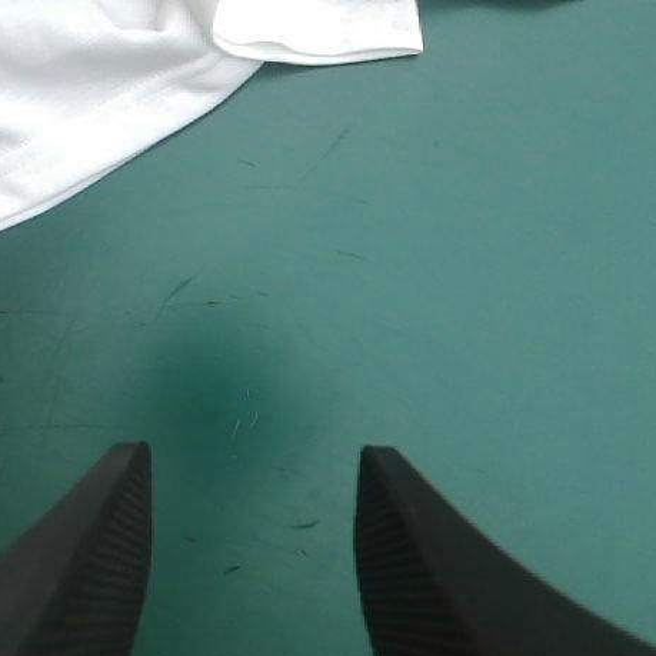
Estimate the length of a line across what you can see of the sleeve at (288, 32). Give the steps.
True size ≈ 8.0 cm
Edges: (213, 32), (420, 32)
Size in pixels = 420 − 213 = 207 px
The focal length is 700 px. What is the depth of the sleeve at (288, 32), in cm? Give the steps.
Depth = focal length × true size ÷ size in pixels = 700 × 8.0 ÷ 207 = 27.1 cm
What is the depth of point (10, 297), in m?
0.262
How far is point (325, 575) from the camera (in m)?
0.265
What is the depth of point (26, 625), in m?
0.068
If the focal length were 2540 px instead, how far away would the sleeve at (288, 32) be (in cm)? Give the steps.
Depth = focal length × true size ÷ size in pixels = 2540 × 8.0 ÷ 207 = 98.2 cm
